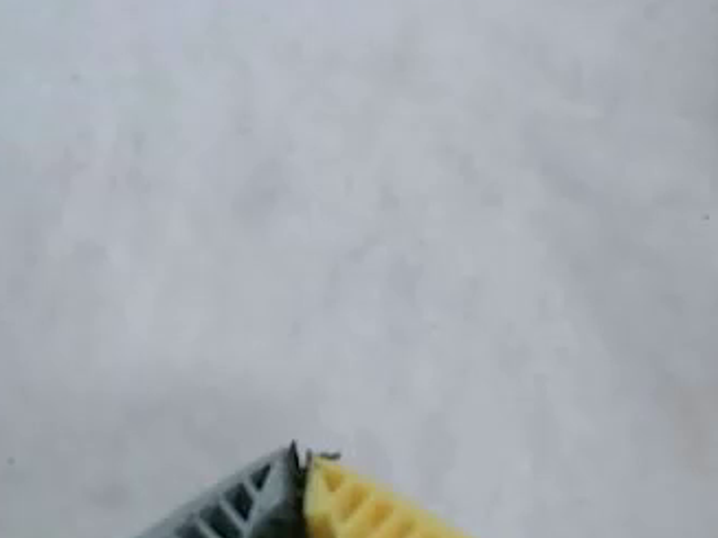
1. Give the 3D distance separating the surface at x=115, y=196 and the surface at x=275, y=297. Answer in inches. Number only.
1.6
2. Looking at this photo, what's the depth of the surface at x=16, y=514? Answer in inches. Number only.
6.7
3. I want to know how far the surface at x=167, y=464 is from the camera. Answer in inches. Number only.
6.7
